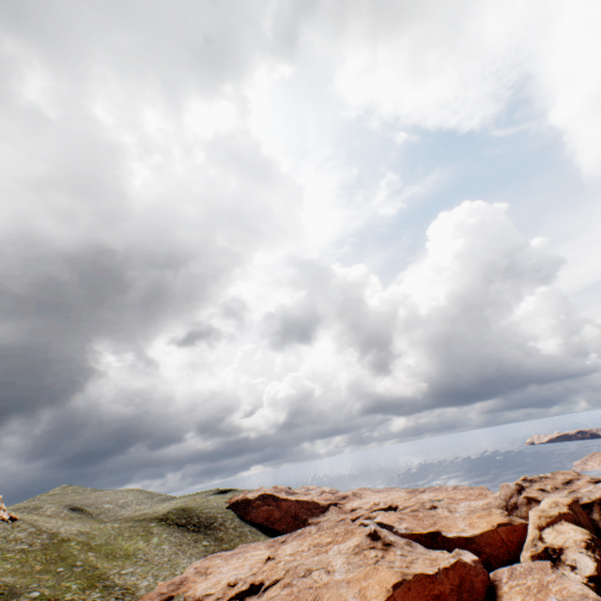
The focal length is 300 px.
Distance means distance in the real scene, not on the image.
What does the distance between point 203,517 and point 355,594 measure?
46.2 meters

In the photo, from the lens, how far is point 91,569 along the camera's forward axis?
4881 centimetres

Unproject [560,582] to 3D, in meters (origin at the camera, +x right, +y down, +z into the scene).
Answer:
(30.78, 33.45, 35.62)

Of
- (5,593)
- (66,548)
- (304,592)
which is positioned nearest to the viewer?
(304,592)

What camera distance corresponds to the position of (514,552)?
5150 centimetres

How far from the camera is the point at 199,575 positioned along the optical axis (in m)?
49.5

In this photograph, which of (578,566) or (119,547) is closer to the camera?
(578,566)

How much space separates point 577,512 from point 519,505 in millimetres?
12805

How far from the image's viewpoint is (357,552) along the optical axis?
164ft

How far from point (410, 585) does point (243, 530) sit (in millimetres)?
45237

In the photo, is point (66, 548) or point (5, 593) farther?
point (66, 548)

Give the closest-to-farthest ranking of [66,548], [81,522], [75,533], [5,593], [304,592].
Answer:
[304,592]
[5,593]
[66,548]
[75,533]
[81,522]

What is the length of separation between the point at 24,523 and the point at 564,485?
387ft

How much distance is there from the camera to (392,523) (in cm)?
5909

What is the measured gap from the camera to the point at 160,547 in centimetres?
5772

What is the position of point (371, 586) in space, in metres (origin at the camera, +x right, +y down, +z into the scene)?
(8.49, 34.23, 35.97)

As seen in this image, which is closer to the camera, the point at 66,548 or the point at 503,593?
the point at 503,593

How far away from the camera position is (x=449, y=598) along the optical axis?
37.4 meters

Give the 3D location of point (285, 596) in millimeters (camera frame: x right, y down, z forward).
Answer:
(-1948, 37250, 37781)

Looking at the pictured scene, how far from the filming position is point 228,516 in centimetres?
7125

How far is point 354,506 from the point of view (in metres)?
78.7

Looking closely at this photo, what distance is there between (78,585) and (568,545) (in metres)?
74.7

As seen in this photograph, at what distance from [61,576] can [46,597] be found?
5269mm
